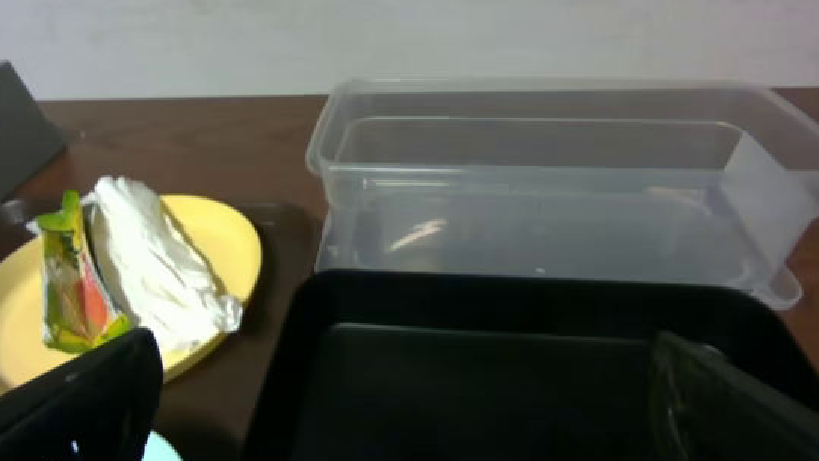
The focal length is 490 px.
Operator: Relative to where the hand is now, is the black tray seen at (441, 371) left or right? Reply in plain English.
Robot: To center on the black tray seen at (441, 371), the arm must translate right.
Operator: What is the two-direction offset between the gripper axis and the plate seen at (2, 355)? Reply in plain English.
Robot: Aligning the claw with the plate seen at (2, 355) in the gripper frame takes 9.6 inches to the left and 5.6 inches down.
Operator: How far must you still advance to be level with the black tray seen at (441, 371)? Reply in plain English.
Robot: Looking down the gripper's axis, the fingertips are behind the black tray seen at (441, 371) by 5.8 inches.
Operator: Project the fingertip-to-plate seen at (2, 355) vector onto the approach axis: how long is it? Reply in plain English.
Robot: Counting only the direction the gripper points, the plate seen at (2, 355) is ahead of the jaw tips by 6.2 inches.
